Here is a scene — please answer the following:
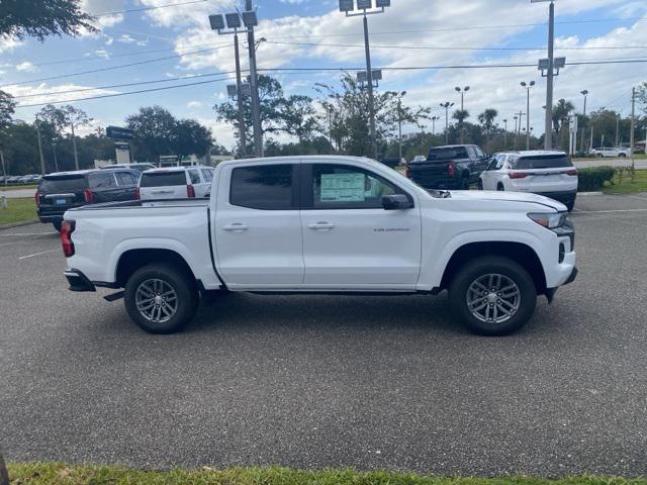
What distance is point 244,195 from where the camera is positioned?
5.36 m

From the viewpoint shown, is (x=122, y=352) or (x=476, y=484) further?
(x=122, y=352)

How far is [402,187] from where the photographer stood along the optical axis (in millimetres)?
5066

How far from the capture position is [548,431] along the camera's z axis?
333 cm

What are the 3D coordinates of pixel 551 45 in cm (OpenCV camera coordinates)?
(887, -765, 1991)

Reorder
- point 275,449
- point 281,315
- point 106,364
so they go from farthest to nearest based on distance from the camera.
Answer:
point 281,315
point 106,364
point 275,449

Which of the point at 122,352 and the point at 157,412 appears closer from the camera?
the point at 157,412

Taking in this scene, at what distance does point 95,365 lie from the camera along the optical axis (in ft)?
15.7

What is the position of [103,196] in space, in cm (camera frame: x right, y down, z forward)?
(-623, -130, 1450)

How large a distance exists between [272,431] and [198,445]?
1.60 ft

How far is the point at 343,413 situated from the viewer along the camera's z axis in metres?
3.67

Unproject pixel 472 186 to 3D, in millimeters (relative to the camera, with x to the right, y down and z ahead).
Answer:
(6056, -2279, 20781)

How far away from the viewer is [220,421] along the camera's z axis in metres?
3.63

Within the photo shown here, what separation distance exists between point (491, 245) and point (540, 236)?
448mm

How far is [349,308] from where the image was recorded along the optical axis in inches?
245

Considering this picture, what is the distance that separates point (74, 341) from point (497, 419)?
4350 mm

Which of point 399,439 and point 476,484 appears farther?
point 399,439

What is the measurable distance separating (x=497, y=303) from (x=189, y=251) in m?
3.17

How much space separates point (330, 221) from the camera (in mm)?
5105

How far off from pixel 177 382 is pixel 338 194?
2.35 meters

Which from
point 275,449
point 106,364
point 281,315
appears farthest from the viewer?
point 281,315

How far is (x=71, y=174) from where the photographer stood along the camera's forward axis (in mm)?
14227

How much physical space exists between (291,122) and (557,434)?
68.0 metres
